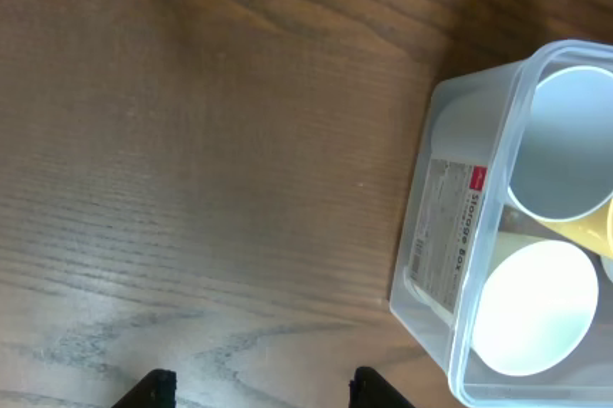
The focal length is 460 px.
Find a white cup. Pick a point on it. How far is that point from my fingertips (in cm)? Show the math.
Where the fingertips would meet: pixel (248, 392), depth ~ 9.5 cm
White cup: pixel (541, 289), depth ~ 24.2 cm
Forward = object depth - fingertip depth = 24.2 - 9.5 = 14.7 cm
Right of the fingertips ~ 15.3 cm
Down from the fingertips ~ -0.2 cm
Total distance = sqrt(forward**2 + right**2 + down**2) = sqrt(14.7**2 + 15.3**2 + (-0.2)**2) = 21.2 cm
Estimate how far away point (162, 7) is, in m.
0.26
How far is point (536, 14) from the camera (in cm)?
29.9
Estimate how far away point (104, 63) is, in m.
0.26
